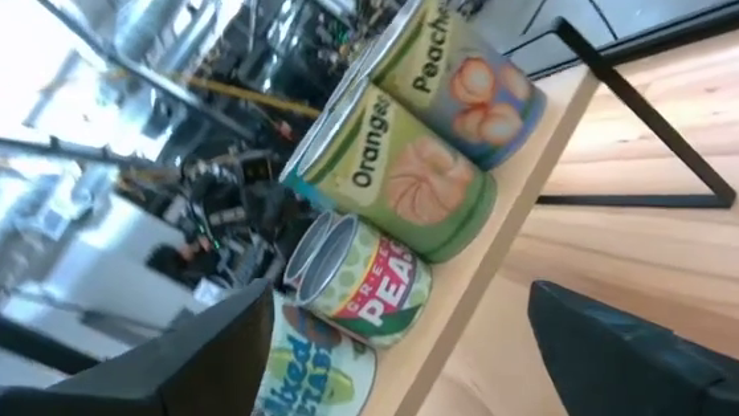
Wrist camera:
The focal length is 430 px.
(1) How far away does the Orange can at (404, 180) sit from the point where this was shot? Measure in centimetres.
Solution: 23.5 cm
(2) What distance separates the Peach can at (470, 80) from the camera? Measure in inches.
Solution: 9.7 in
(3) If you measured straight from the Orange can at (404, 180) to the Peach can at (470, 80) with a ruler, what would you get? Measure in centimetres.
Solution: 7.1 cm
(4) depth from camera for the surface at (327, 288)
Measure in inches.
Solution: 9.1 in
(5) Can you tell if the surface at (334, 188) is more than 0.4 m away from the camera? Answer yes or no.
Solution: No
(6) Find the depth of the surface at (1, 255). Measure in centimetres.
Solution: 381.5 cm
